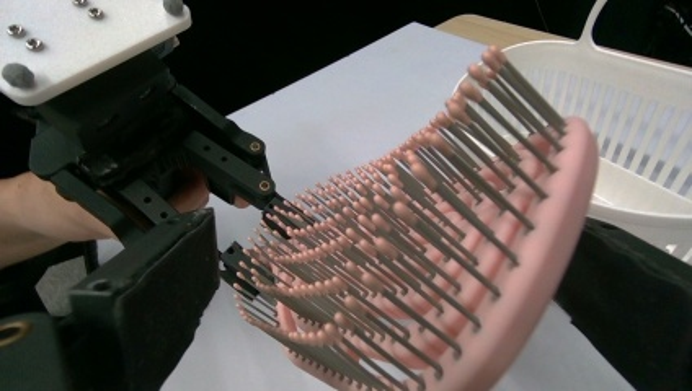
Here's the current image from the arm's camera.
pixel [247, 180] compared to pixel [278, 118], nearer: pixel [247, 180]
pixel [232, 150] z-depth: 175 mm
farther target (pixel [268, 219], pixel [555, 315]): pixel [555, 315]
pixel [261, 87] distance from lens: 1000 mm
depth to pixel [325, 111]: 423 mm
